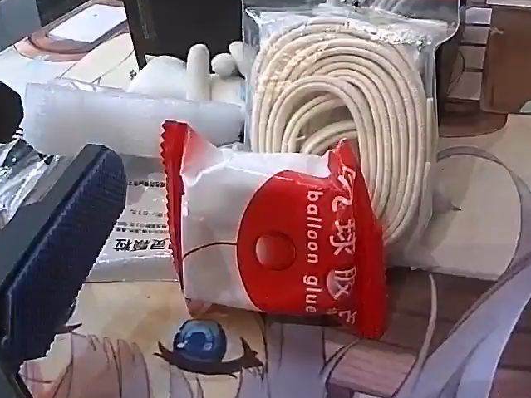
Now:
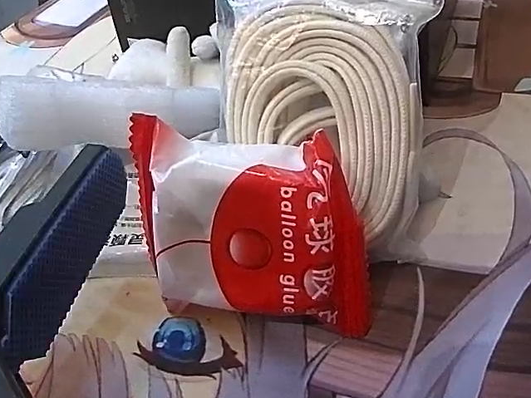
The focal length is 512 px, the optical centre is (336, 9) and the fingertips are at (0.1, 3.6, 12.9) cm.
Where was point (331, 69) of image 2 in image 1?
[353, 84]
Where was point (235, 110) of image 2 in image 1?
[260, 122]
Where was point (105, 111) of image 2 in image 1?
[130, 120]
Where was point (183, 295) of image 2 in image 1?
[207, 296]
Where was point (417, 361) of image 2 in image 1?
[430, 362]
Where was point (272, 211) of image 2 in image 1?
[298, 214]
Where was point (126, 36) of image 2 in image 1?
[144, 52]
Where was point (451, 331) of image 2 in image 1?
[462, 334]
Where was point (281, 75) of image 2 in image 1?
[305, 89]
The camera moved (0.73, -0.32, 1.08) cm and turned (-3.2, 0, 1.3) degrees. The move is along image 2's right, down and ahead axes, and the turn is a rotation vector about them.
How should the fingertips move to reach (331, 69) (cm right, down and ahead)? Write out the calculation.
Match in image 1: (353, 84)
Lens distortion: small
With the camera's turn undone = (353, 84) rotated by (3.2, 0, -1.3) degrees = (354, 55)
Parallax in x = 354 − 331 = 23 px
Pixels from centre = 354 − 336 = 18 px
Depth = (focal length × move right − pixels from centre × move ahead) / parallax = (512 × 0.73 − 18 × 1.08) / 23 = (373.76 − 19.44) / 23 = 354.32 / 23 = 15.4 cm
Right of the camera = (x − centre x) × depth / focal length = (331 − 336) × 15.4 / 512 = -0.2 cm
Down from the camera = (y − centre y) × depth / focal length = (69 − 9) × 15.4 / 512 = 1.8 cm
Offset = (right, down, depth) − fingertips = (-0.2, 1.8, 15.4) − (0.1, 3.6, 12.9) = (-0.3, -1.8, 2.5) cm
If I closed now, would that point be between the fingertips? no
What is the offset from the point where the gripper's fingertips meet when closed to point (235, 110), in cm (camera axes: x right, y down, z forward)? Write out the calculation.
Match in image 1: (260, 122)
Lens distortion: small
With the camera's turn undone = (260, 122) rotated by (3.2, 0, -1.3) degrees = (263, 94)
Parallax in x = 263 − 235 = 28 px
Pixels from centre = 263 − 336 = -73 px
Depth = (focal length × move right − pixels from centre × move ahead) / parallax = (512 × 0.73 − (-73) × 1.08) / 28 = (373.76 − (-78.84)) / 28 = 452.6 / 28 = 16.2 cm
Right of the camera = (x − centre x) × depth / focal length = (235 − 336) × 16.2 / 512 = -3.2 cm
Down from the camera = (y − centre y) × depth / focal length = (110 − 9) × 16.2 / 512 = 3.2 cm
Offset = (right, down, depth) − fingertips = (-3.2, 3.2, 16.2) − (0.1, 3.6, 12.9) = (-3.3, -0.4, 3.3) cm
If I closed now, would that point be between the fingertips? no
